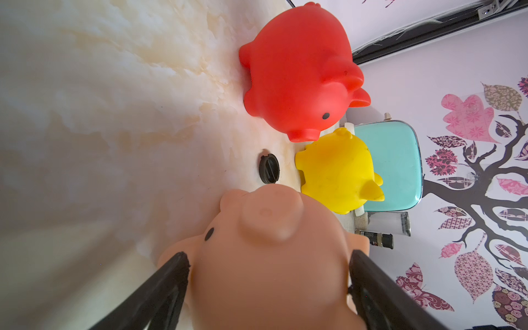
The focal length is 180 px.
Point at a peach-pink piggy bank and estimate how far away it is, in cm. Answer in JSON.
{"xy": [270, 255], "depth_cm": 8.2}
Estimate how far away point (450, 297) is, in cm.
66.3
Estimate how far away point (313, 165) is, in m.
0.27
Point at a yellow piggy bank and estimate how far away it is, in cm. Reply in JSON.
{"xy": [343, 182], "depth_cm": 25.2}
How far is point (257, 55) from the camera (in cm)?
17.8
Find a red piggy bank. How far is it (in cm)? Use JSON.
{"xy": [307, 77], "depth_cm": 15.3}
